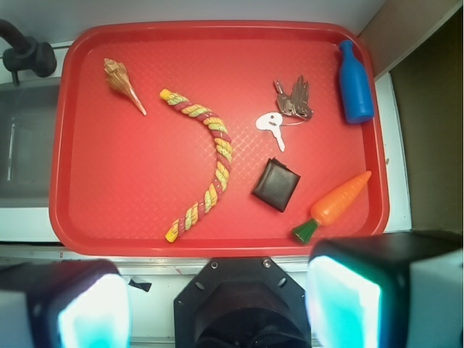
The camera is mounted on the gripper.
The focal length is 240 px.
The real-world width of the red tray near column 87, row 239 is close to forty-two centimetres.
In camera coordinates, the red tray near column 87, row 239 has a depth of twenty-nine centimetres.
